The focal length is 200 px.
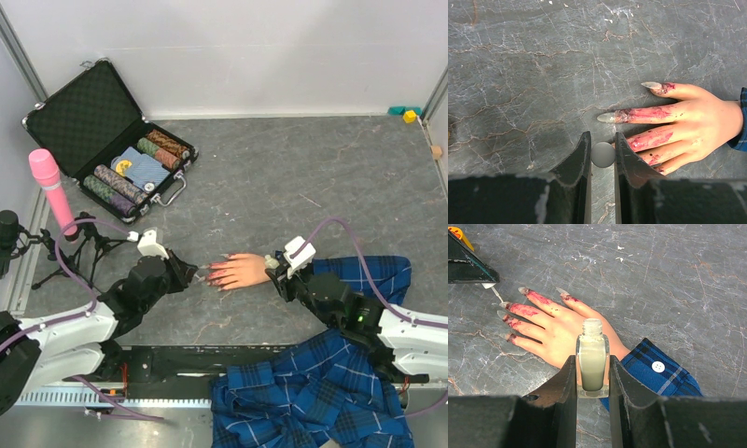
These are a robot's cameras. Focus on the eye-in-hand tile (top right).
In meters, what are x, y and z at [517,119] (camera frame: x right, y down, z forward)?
(-0.058, 0.005, 0.149)

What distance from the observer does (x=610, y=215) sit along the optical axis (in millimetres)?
184

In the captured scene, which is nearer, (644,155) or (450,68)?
(450,68)

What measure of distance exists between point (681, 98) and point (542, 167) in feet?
0.53

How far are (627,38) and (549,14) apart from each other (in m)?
0.08

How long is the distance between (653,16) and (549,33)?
132 millimetres

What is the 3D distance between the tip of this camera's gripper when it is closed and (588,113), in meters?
0.04

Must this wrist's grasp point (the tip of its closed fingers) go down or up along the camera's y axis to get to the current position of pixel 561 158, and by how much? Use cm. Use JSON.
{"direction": "down", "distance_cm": 1.9}

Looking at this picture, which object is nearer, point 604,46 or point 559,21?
point 559,21

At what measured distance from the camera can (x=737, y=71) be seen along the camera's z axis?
1.088ft

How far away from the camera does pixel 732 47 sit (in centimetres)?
32.9

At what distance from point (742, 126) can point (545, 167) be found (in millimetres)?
235

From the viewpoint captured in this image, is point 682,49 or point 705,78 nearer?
point 682,49

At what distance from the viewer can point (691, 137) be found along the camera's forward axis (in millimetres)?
202

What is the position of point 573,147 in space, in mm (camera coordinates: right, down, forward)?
(-20, 30, 170)

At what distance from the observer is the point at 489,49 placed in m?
0.14

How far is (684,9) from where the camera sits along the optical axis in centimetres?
26.4

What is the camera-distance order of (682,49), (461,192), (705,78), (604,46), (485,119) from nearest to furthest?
(461,192) → (485,119) → (604,46) → (682,49) → (705,78)

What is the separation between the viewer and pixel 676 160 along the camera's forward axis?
0.20 metres

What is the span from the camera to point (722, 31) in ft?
1.04

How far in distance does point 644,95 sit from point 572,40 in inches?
3.70

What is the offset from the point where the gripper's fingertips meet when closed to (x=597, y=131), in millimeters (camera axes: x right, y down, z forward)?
(-5, -1, 34)

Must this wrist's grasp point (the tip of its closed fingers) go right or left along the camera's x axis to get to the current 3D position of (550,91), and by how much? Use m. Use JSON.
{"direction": "left", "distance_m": 0.043}

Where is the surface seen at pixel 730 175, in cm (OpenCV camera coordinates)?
(20.7, 9.9, 30.0)

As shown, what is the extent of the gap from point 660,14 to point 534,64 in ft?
0.56

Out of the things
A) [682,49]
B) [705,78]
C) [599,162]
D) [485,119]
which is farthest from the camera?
[705,78]

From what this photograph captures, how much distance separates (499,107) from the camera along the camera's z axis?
14.4 centimetres
